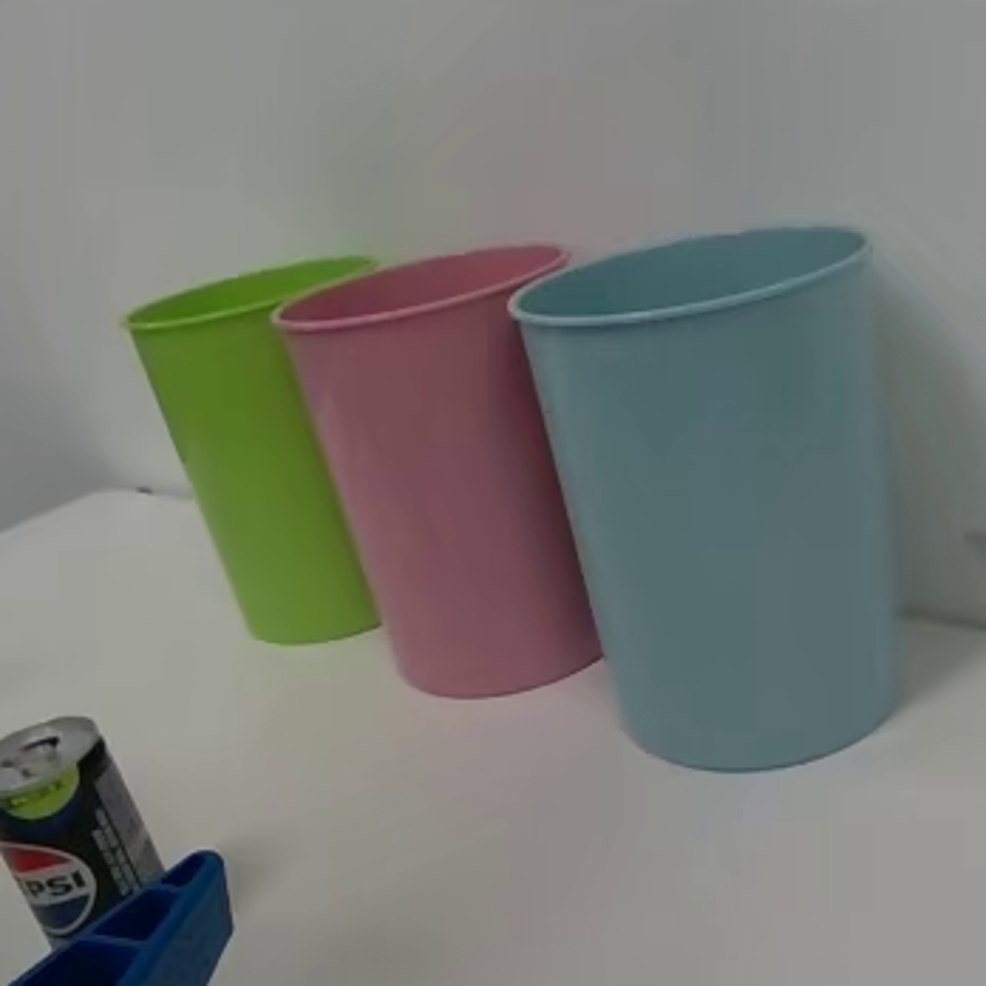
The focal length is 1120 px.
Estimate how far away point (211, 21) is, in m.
0.753
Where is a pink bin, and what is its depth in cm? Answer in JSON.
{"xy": [449, 466], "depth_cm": 56.9}
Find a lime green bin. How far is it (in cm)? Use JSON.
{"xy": [256, 440], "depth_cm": 67.7}
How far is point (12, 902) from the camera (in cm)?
53.8
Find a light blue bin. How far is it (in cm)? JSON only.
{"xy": [723, 494], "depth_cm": 46.0}
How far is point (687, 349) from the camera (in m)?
0.431
